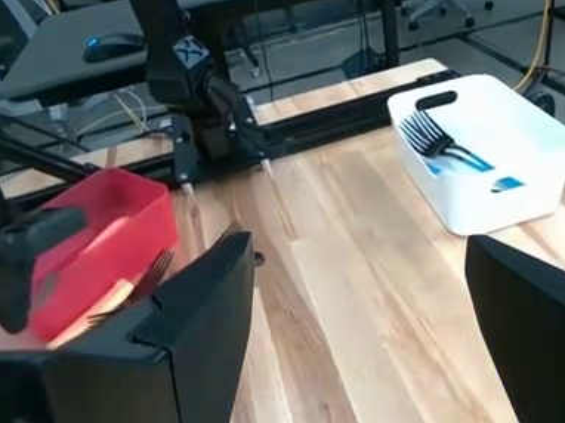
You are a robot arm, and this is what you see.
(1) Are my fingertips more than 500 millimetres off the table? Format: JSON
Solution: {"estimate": false}
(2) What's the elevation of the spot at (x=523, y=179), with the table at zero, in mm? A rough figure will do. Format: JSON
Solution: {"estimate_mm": 62}
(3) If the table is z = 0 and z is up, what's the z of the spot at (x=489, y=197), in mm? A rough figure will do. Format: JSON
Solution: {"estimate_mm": 51}
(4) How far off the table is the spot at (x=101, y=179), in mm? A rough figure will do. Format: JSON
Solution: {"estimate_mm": 58}
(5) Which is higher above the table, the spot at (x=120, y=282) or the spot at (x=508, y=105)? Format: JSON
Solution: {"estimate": "spot at (x=508, y=105)"}
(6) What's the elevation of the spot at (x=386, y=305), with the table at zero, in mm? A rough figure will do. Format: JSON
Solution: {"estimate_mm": 0}
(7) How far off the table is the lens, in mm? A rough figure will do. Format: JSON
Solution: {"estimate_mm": 346}
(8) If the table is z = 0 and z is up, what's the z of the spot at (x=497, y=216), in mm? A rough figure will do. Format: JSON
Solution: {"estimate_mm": 24}
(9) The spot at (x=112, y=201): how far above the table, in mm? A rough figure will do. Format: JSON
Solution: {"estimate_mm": 28}
